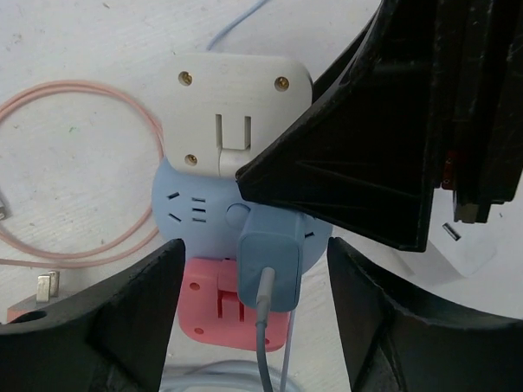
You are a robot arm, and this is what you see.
> Estimate how far the pink charger located at (x=213, y=318) sits to the left or right of the gripper tips. Reply in plain English.
Roughly 1.1 in left.
